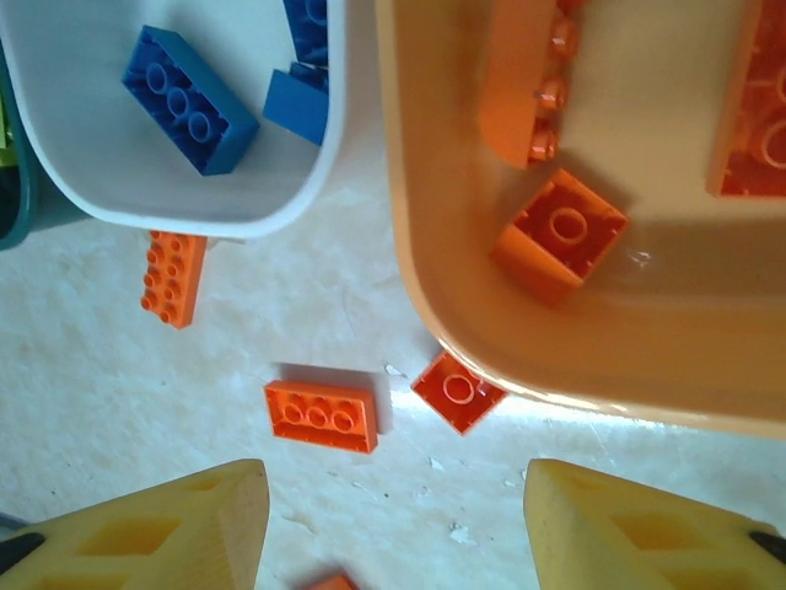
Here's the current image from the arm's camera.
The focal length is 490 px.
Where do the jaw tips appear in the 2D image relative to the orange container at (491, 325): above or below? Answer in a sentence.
The jaw tips appear below the orange container at (491, 325) in the 2D image.

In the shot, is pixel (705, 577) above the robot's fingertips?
No.

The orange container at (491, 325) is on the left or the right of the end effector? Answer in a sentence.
Aligning the TCP with the orange container at (491, 325) requires a shift to the right.

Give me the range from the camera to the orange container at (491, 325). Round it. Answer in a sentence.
The picture puts the orange container at (491, 325) at a depth of 0.16 meters.

